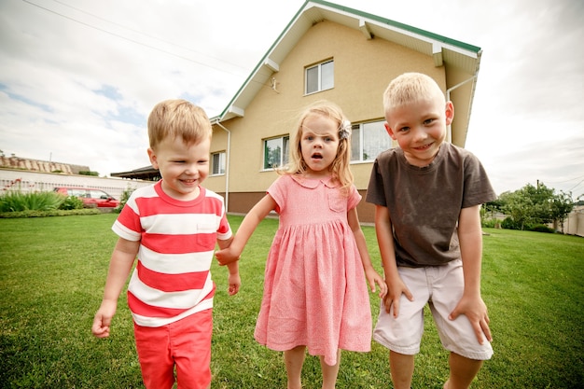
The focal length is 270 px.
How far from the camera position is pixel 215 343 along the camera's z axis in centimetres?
216

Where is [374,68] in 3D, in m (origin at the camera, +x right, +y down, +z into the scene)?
(2.71, -4.13, 8.98)

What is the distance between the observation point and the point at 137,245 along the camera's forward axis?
1290mm

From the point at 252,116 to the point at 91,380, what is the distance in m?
11.9

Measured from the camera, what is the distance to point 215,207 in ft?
4.70

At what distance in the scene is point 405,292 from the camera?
5.05ft

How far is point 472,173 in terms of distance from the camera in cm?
147

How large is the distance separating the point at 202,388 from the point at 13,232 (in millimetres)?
8971

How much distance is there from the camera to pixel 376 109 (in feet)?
29.1

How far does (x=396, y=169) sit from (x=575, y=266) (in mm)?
5737

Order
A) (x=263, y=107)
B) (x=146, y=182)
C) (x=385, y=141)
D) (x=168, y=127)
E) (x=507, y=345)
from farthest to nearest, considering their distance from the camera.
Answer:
(x=146, y=182) > (x=263, y=107) > (x=385, y=141) > (x=507, y=345) > (x=168, y=127)

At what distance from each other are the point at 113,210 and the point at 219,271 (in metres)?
13.4

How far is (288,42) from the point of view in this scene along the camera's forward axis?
430 inches

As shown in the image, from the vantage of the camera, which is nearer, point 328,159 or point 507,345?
point 328,159

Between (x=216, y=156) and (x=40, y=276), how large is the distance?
11159 mm

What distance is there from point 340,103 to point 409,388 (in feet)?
30.4

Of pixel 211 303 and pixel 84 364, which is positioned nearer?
pixel 211 303

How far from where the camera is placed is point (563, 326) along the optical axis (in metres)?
2.58

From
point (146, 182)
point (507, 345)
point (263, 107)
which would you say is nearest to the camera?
point (507, 345)

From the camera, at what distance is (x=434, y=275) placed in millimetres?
1558

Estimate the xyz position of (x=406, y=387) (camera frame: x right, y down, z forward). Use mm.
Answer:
(624, 1055, 1495)

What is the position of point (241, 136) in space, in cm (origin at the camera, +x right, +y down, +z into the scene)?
(-239, -272, 1286)
